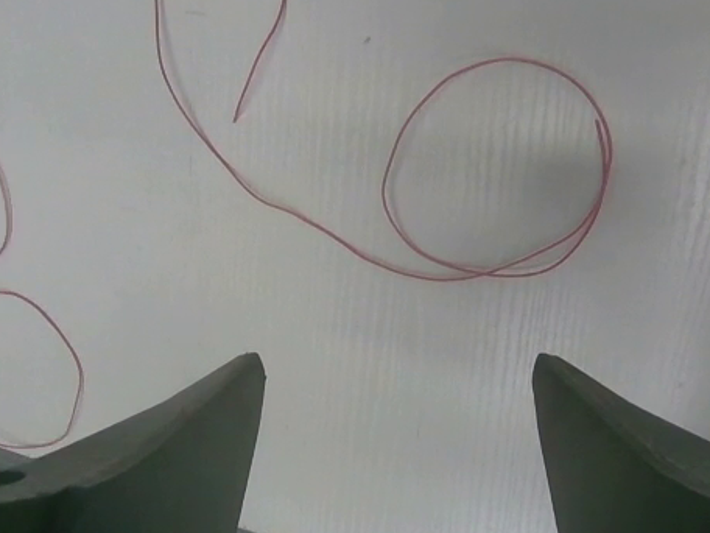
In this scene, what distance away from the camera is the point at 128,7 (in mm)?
302

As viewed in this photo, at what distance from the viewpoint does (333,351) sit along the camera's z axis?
29.3 cm

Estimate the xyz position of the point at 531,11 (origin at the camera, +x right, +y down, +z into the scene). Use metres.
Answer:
(0.067, -0.096, 0.231)

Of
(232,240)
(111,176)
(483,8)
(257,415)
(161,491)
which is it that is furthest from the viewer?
(111,176)

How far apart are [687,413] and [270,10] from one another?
24.5 centimetres

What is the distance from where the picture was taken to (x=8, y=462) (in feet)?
1.35

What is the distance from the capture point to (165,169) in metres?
0.31

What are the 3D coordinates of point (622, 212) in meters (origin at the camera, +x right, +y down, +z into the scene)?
(0.104, -0.021, 0.230)

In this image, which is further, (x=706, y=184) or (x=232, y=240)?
(x=232, y=240)

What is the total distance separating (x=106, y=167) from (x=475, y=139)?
19.4cm

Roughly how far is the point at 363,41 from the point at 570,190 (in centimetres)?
10.6

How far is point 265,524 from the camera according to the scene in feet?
1.09

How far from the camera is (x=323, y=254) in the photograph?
28.6cm

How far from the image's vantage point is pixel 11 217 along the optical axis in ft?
1.18

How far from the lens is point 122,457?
0.277 ft

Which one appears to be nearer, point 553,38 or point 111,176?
point 553,38

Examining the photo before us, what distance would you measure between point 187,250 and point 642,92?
0.22 metres

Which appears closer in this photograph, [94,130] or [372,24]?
[372,24]

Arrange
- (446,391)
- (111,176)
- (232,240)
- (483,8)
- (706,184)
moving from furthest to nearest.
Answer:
(111,176)
(232,240)
(446,391)
(483,8)
(706,184)

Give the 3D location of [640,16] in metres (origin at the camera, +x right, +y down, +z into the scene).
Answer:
(0.103, -0.090, 0.217)

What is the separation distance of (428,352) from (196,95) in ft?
0.53

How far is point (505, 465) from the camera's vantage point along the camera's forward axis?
10.60 inches

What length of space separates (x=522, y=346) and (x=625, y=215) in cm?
6.8
